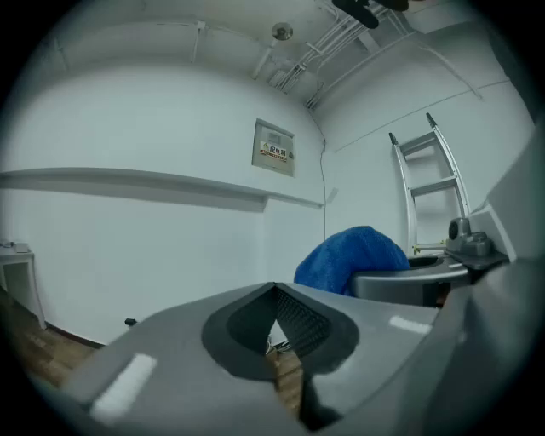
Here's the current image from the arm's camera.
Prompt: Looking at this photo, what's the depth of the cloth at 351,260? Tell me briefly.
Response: 4.6 inches.

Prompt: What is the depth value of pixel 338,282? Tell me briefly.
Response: Looks like 4.6 inches.

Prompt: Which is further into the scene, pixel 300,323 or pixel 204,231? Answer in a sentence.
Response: It's pixel 204,231.

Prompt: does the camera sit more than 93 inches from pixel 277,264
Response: no

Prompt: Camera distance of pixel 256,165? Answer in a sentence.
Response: It's roughly 42.6 inches from the lens.

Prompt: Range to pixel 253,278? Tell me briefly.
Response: Roughly 41.7 inches.

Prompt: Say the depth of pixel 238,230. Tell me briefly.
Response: Close to 41.5 inches.

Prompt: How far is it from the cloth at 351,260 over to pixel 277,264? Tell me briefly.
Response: Approximately 39.8 inches.

